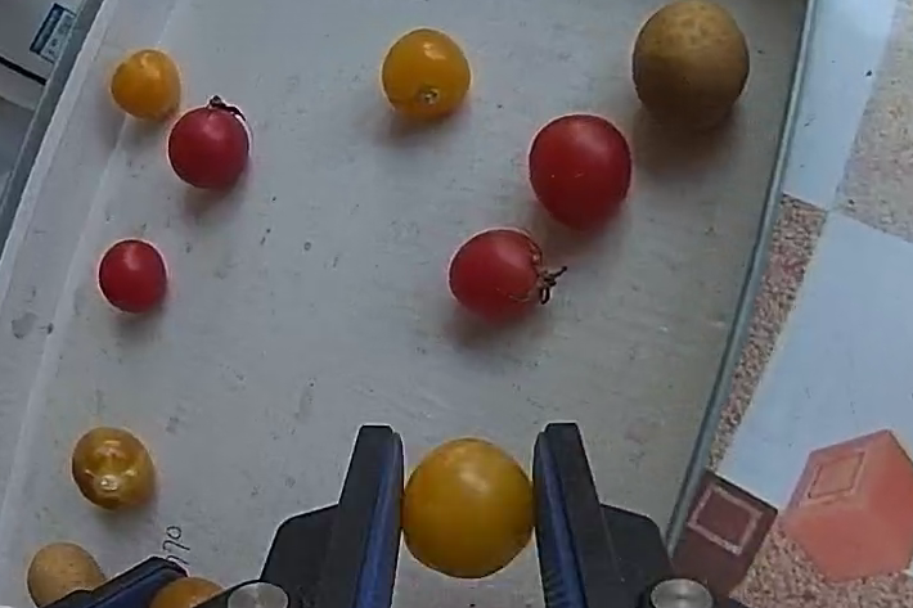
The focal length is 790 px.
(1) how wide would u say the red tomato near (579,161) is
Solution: approx. 21 mm
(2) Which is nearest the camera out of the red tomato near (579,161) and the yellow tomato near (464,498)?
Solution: the yellow tomato
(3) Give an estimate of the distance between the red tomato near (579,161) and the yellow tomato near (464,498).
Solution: approx. 76 mm
